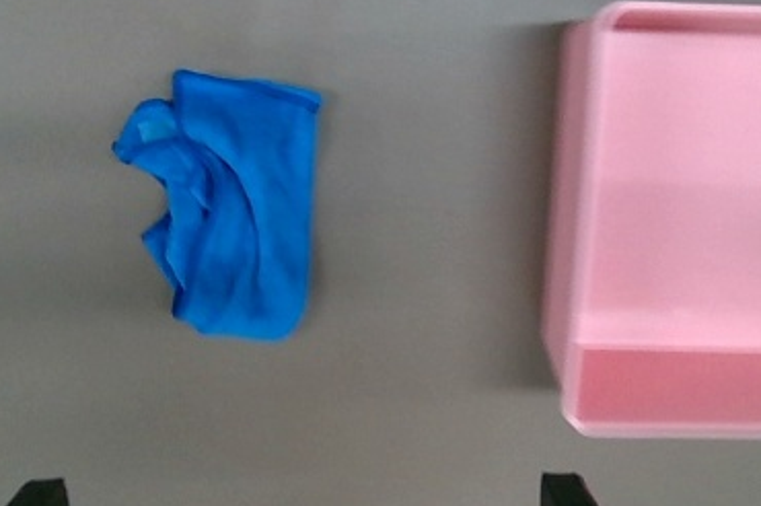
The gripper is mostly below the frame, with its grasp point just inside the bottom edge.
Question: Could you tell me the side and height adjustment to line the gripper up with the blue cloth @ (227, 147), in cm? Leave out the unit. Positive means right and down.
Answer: -6.7, -5.4

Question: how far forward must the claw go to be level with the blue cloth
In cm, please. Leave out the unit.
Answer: 33.6

